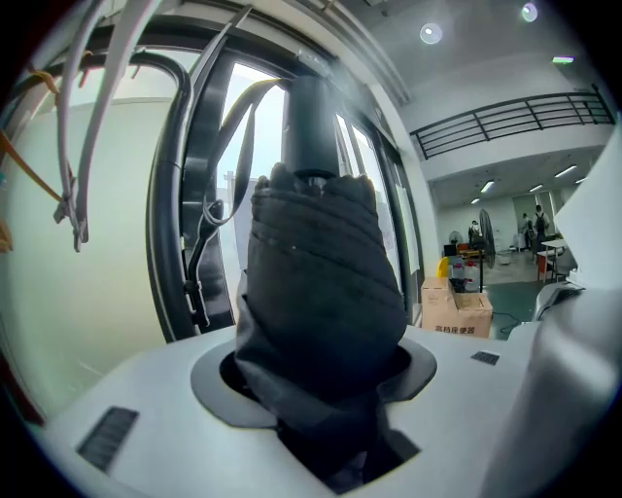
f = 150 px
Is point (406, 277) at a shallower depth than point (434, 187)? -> Yep.
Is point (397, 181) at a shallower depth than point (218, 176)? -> Nope.
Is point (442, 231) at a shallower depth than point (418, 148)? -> Nope.
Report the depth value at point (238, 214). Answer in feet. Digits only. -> 1.4
